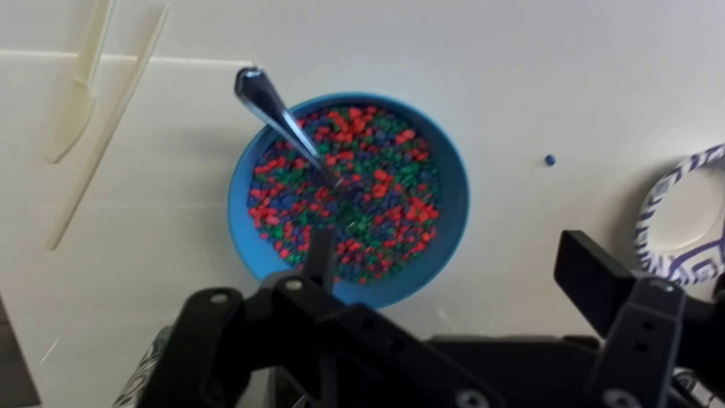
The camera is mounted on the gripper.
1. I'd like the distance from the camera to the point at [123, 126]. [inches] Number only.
12.4
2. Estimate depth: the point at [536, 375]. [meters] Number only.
0.085
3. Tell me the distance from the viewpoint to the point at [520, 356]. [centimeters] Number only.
9.0
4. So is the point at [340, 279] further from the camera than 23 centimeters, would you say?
yes
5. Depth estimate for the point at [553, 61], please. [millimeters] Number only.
336
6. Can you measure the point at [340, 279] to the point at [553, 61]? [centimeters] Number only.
24.8
